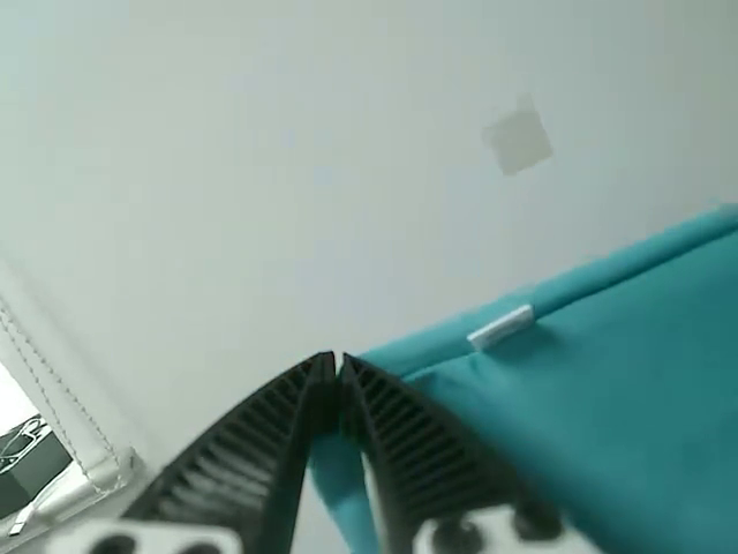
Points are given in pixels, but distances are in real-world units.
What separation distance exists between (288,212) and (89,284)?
23.4cm

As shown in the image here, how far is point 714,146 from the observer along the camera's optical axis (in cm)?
54.2

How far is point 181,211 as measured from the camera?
55.2cm

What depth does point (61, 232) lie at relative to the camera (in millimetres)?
557

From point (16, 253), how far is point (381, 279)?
39.4 cm

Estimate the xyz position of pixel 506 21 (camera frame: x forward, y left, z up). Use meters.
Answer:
(0.514, -0.137, 0.252)

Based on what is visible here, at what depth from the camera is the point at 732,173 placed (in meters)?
0.548

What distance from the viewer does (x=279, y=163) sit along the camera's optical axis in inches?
21.31

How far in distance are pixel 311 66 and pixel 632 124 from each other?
0.332 m

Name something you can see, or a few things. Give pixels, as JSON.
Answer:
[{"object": "teal shirt", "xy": [577, 382]}]

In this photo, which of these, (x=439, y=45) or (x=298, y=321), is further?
(x=298, y=321)

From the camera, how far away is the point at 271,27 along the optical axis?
0.513 m

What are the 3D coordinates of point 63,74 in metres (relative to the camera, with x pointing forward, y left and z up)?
(0.518, 0.301, 0.202)

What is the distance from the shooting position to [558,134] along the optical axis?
1.767 feet

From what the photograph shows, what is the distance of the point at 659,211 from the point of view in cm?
55.6

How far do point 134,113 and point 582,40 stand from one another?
0.455 meters
